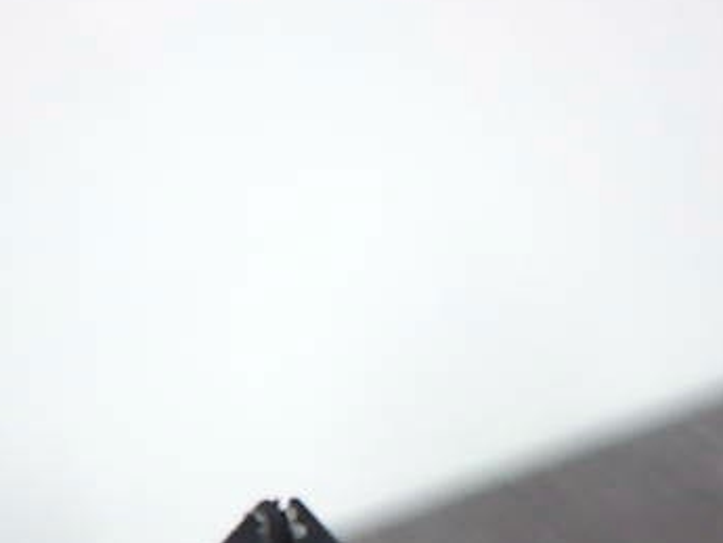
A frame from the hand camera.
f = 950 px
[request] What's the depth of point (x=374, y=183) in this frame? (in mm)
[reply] 815 mm
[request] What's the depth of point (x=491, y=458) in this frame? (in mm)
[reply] 946 mm
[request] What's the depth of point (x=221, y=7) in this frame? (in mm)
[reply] 723 mm
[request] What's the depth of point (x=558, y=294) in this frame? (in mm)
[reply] 926 mm
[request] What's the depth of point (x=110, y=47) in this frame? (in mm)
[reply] 692 mm
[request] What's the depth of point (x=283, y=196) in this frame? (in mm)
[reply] 782 mm
